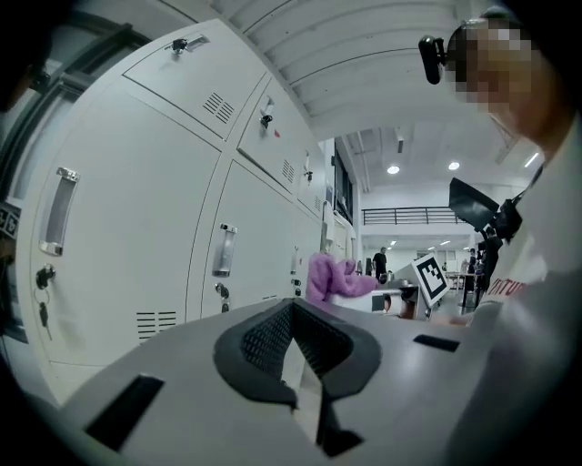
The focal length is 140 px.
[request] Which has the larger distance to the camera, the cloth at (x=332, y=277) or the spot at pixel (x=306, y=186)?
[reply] The spot at pixel (x=306, y=186)
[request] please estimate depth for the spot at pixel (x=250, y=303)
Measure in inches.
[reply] 12.8 inches
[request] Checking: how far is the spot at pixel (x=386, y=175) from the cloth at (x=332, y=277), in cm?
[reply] 725.8 centimetres
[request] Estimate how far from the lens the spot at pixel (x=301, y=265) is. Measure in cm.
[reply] 56.6 centimetres
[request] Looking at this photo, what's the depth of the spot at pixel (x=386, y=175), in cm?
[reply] 530.9 centimetres
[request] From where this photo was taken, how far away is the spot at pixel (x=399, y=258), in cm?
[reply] 604.1 centimetres
